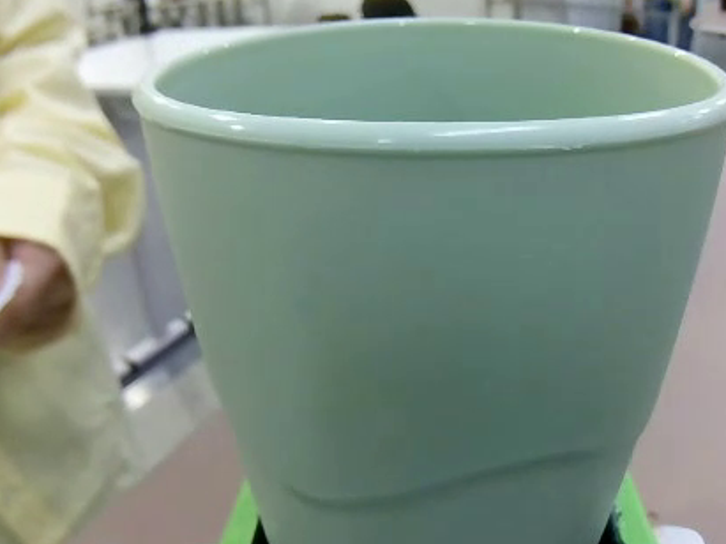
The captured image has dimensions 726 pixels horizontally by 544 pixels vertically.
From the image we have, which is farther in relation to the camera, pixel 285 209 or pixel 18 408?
pixel 18 408

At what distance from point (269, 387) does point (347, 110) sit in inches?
2.48

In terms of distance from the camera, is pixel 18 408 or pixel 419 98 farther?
pixel 18 408

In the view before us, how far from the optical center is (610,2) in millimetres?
2995

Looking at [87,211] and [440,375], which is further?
[87,211]

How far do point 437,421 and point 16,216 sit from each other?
0.30 metres

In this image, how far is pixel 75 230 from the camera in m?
0.33

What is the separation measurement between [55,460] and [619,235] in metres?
0.42

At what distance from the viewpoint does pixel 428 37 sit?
0.12 meters

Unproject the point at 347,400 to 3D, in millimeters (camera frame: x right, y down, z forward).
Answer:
(-2, 14, 71)

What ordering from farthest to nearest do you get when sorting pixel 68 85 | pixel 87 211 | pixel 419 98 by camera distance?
pixel 68 85 > pixel 87 211 > pixel 419 98

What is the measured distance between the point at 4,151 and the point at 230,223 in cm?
34.4

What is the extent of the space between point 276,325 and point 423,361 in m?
0.02

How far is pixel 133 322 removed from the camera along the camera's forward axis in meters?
1.83

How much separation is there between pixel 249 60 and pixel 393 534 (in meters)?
0.08

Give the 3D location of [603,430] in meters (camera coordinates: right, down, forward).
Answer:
(0.031, 0.020, 0.078)

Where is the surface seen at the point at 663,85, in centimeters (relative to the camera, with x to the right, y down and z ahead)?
(4.7, -3.0, 9.2)

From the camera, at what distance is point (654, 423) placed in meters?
0.24

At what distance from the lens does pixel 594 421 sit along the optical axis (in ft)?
0.25

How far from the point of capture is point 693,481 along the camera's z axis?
208 millimetres

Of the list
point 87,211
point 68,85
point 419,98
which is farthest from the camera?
point 68,85

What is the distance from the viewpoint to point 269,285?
0.07 meters

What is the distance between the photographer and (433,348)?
65 mm
